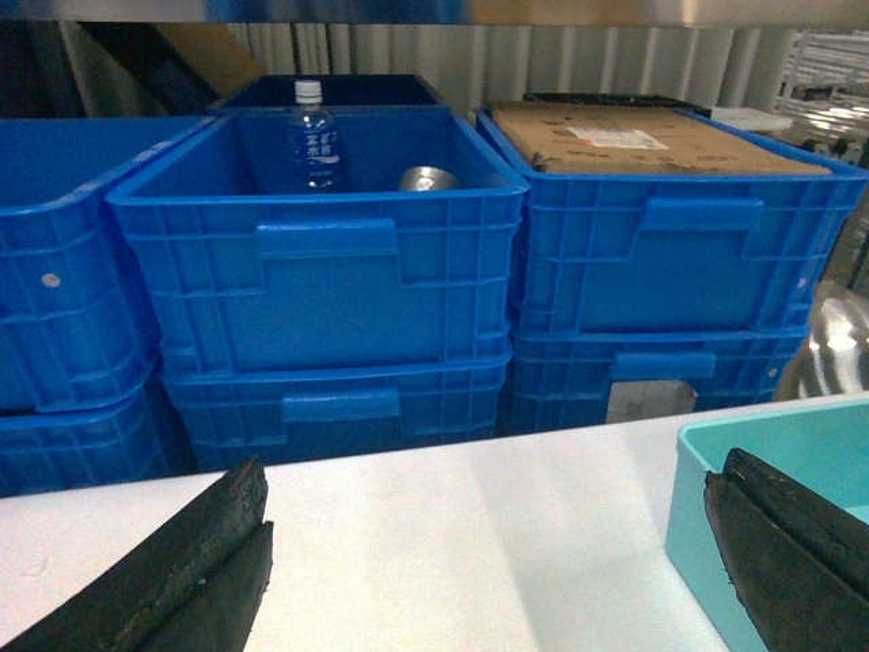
1. If the gripper were to line up with the blue box @ (269,279), would it shift left or right?
left
2. How far off is the blue box @ (269,279) from whoever took this picture? Answer in millimetres.
435 millimeters
